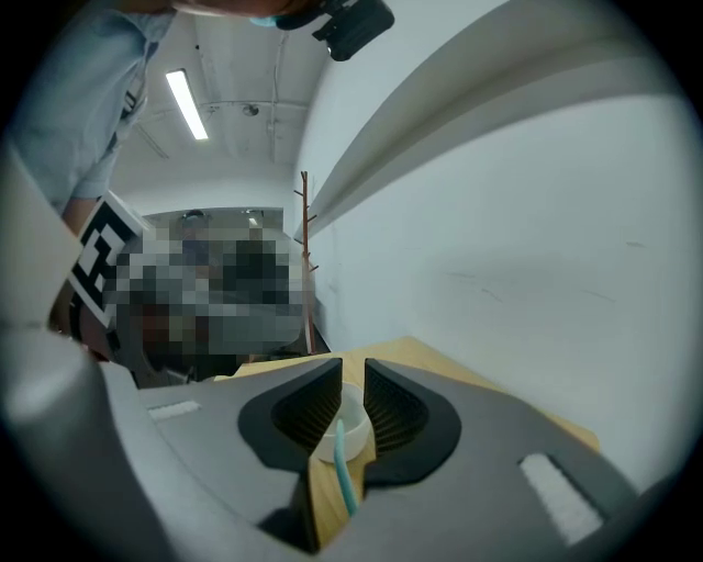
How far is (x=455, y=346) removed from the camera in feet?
1.292

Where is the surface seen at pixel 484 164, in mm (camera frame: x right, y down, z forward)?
(301, -264, 275)

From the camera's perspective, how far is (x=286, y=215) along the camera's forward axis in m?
3.020

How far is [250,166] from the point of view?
2678 mm

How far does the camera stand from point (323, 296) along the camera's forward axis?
1635 millimetres

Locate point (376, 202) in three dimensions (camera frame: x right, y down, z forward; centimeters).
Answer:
(10.1, -34.0, 69.4)

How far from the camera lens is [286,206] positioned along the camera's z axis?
3.007 m

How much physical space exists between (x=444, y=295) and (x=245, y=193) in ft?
12.162

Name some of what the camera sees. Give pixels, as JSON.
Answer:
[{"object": "cup", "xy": [352, 408]}, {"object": "straw", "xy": [344, 467]}]

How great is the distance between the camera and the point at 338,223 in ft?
3.685

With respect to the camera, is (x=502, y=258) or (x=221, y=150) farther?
(x=221, y=150)

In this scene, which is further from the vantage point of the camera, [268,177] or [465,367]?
[268,177]

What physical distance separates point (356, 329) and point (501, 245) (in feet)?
2.771

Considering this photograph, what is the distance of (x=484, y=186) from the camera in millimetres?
289

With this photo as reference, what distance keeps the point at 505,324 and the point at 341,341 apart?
1138 millimetres

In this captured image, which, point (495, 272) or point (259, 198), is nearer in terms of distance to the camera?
point (495, 272)

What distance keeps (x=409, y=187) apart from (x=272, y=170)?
3533 mm

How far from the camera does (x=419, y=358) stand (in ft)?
1.368
